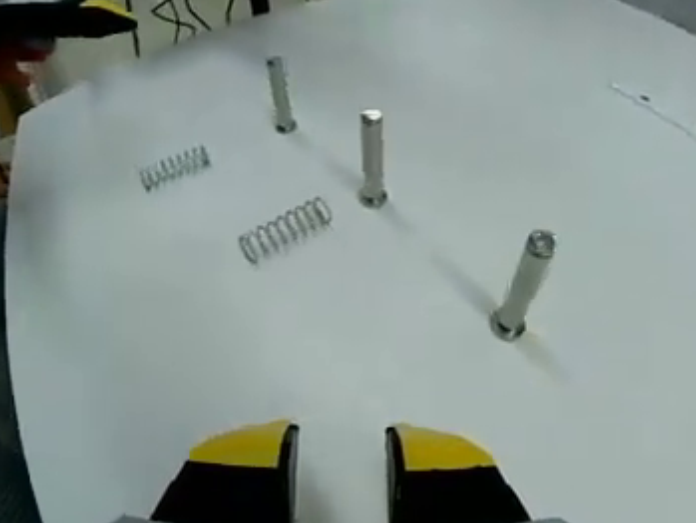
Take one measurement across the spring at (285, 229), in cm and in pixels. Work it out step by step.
Actual span ≈ 5.7 cm
Edges: (242, 253), (329, 207)
Span in pixels = √((329 - 242)² + (253 - 207)²) = 98 px
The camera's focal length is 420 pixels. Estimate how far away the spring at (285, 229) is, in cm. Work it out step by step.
Distance = focal length × actual span / span in pixels = 420 × 5.7 / 98 = 24.4 cm
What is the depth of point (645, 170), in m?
0.265
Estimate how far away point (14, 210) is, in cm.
28.5
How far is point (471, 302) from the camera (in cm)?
19.9
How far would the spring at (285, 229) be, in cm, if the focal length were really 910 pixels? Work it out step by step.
Distance = focal length × actual span / span in pixels = 910 × 5.7 / 98 = 52.9 cm
